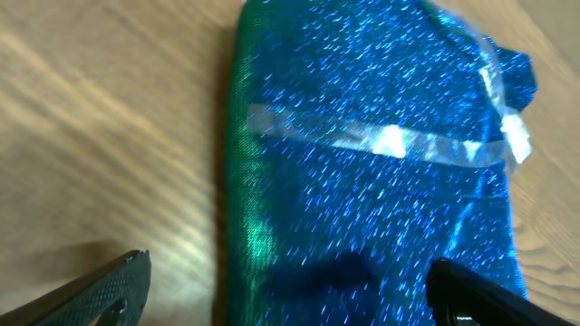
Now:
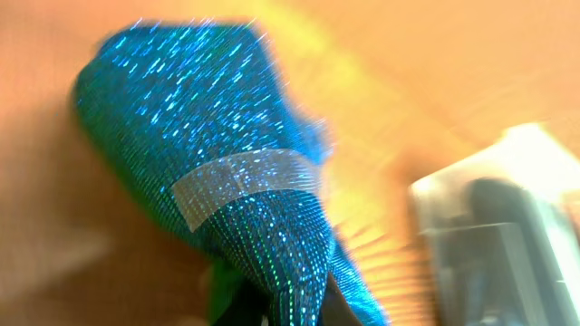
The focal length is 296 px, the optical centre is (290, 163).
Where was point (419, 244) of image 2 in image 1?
out of view
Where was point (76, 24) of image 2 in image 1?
out of view
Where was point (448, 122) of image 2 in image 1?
out of view
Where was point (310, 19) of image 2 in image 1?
[529, 27]
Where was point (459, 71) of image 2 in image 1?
out of view
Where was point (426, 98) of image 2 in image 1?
out of view
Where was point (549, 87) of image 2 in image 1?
out of view
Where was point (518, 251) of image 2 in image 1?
out of view
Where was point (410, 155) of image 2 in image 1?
out of view
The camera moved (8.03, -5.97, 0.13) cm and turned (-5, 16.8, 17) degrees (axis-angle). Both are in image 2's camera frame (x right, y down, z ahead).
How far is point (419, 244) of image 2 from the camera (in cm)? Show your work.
Match in image 1: out of view, so can't triangulate
Depth ~ 34.3 cm
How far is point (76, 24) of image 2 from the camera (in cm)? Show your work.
Match in image 1: out of view, so can't triangulate
Depth ~ 19.9 cm
